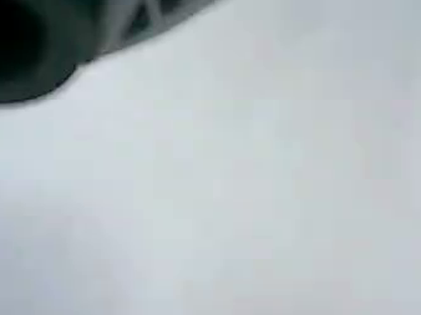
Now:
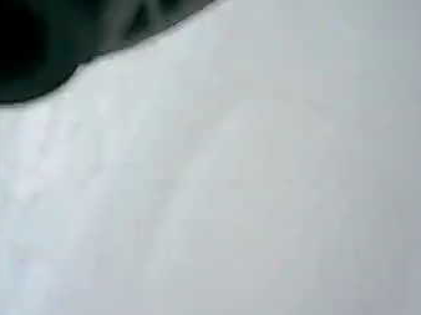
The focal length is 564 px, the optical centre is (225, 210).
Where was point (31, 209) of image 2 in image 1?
[83, 295]
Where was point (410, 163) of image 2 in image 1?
out of view
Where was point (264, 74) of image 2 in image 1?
out of view
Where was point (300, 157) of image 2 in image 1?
out of view
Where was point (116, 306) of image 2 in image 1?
out of view
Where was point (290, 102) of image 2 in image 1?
out of view
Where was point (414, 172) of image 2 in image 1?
out of view
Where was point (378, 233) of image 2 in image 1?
out of view
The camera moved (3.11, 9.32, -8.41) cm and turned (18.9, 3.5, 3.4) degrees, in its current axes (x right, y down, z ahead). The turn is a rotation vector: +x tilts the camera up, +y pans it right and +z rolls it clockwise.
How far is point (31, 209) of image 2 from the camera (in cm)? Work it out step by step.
Match in image 1: (83, 295)
Lens distortion: small
Corrected for the turn = (83, 295) rotated by (-18.9, -3.5, -3.4) degrees = (38, 518)
Disparity in y = 518 - 209 = 309 px
Pixels from centre = 518 - 210 = 308 px
Depth = (focal length * move down - pixels from centre * move ahead) / disparity = (564 * 9.32 - 308 * (-8.41)) / 309 = (5256.48 - (-2590.28)) / 309 = 7846.76 / 309 = 25.4 cm
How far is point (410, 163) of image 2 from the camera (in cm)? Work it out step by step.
Match in image 1: out of view, so can't triangulate
Depth by eye: about 25.6 cm
